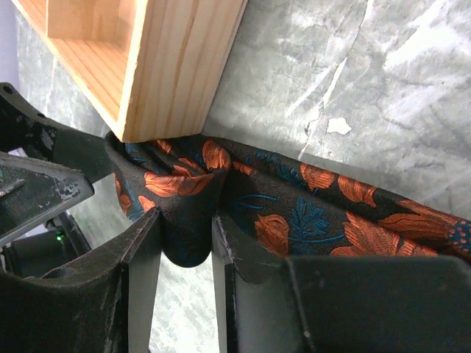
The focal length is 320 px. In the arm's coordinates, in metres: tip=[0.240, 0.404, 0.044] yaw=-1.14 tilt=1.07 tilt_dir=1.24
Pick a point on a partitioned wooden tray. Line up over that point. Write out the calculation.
Partitioned wooden tray: at (140, 49)
Going straight down, the gripper lands at: (234, 203)
Offset right in the picture ≈ -0.001 m
Offset up in the picture ≈ 0.071 m
Picture right, in the arm's axes = (cos(yaw), sin(yaw)) = (cos(-1.14), sin(-1.14)) = (0.418, -0.909)
Picture up, in the arm's axes = (-sin(yaw), cos(yaw)) = (0.909, 0.418)
Move = offset right * picture right + offset up * picture up = -0.001 * (0.418, -0.909) + 0.071 * (0.909, 0.418) = (0.064, 0.031) m
Goal = tip + move = (0.240, 0.404) + (0.064, 0.031) = (0.304, 0.435) m
Distance to move = sqrt(0.064^2 + 0.031^2) = 0.071 m
Lined up before moving (within 0.02 m)? 0.071 >= 0.02, so no
